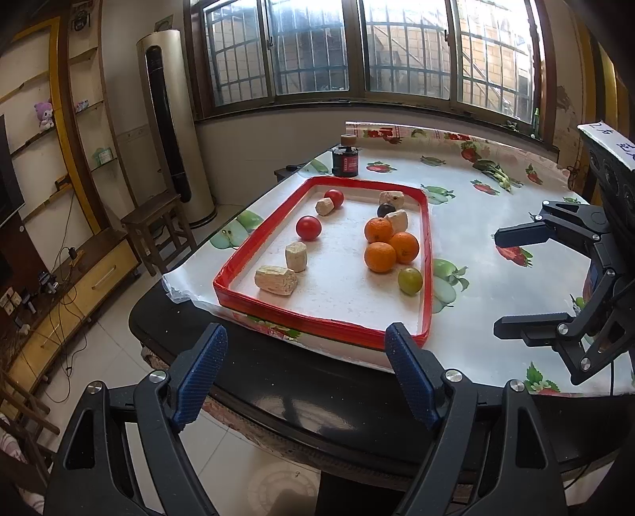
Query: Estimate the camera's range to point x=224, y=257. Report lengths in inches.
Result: 11.9in
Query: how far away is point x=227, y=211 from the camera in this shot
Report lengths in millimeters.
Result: 2133mm
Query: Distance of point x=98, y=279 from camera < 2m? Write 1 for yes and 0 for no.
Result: 1
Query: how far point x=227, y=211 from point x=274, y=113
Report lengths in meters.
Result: 0.992m
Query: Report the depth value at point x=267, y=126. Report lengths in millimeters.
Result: 1586mm
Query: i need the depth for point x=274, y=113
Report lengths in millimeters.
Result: 1507mm
